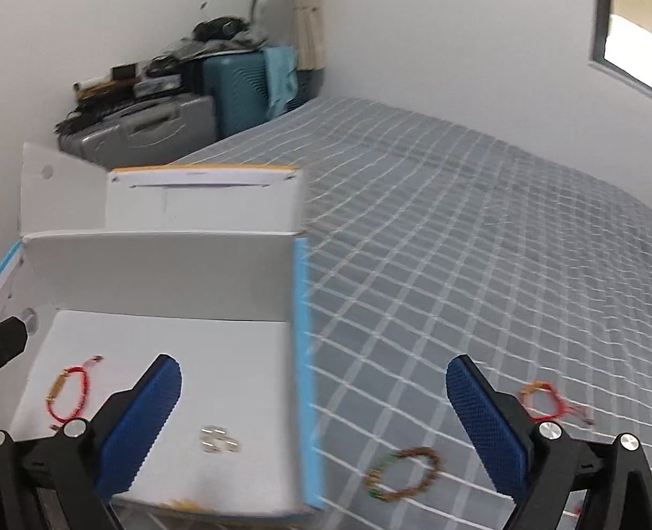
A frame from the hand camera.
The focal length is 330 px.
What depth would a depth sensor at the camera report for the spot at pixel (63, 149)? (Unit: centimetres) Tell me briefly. 61.9 centimeters.
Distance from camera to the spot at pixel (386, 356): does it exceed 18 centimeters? Yes.
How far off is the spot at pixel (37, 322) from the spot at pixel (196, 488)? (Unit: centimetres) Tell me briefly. 28.2 centimeters
